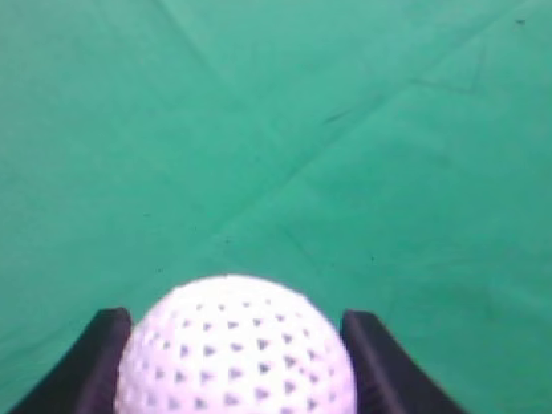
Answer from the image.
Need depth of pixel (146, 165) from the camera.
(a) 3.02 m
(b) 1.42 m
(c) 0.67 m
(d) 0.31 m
d
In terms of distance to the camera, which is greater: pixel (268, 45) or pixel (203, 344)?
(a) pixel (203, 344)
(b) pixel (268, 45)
b
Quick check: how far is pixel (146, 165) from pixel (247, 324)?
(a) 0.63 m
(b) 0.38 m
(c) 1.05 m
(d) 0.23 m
d
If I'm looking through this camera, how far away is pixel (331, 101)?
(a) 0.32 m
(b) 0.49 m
a
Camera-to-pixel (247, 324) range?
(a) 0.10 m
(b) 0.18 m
a
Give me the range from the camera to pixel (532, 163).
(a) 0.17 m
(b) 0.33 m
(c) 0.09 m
b
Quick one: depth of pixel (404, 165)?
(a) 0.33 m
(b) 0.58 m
a
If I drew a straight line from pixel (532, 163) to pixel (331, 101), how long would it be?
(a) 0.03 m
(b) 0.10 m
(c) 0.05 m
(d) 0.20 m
b
